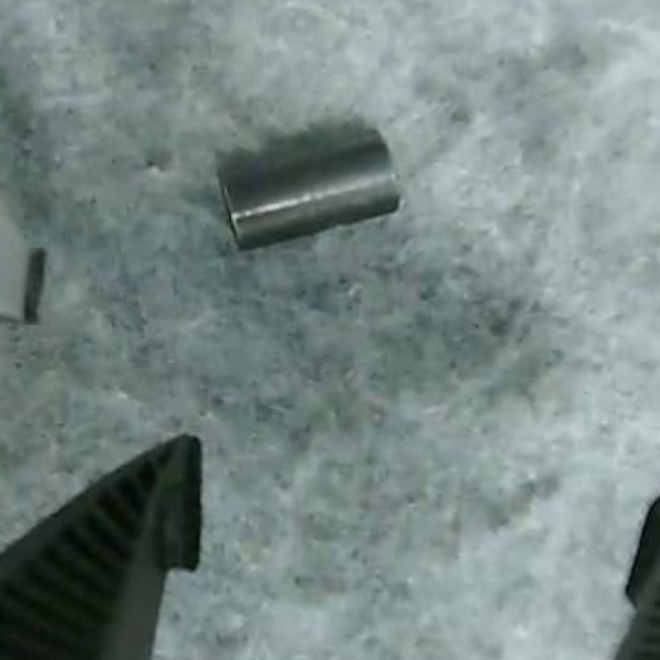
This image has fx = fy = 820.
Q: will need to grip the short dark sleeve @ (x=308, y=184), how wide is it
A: Roughly 3.4 cm
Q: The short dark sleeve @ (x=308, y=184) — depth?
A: Roughly 16.2 cm
